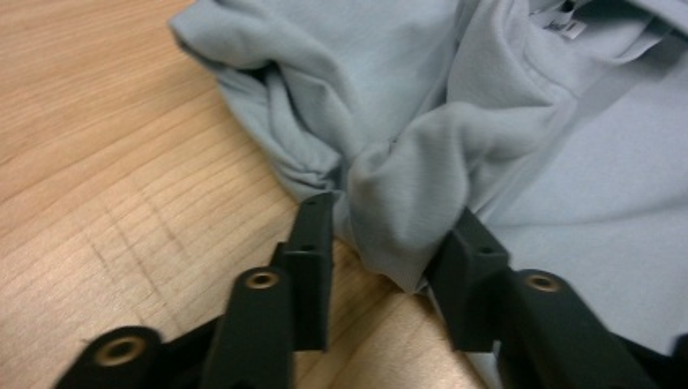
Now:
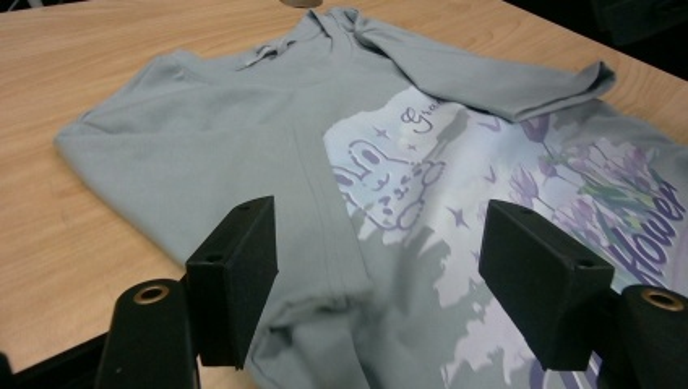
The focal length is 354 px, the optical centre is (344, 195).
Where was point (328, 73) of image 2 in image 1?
out of view
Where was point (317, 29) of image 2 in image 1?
out of view
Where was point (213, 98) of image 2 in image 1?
out of view
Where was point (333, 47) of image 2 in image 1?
out of view
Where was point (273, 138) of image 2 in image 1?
out of view
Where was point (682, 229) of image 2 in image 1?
out of view
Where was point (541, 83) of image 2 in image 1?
out of view
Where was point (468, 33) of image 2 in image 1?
out of view
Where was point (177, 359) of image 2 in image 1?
on the gripper
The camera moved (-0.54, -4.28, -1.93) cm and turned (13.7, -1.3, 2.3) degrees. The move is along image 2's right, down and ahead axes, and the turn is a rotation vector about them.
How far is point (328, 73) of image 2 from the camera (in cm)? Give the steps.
Same point in image 1: out of view, so can't triangulate
Depth ~ 29.2 cm
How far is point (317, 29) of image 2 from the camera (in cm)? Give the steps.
Same point in image 1: out of view, so can't triangulate
Depth ~ 34.8 cm
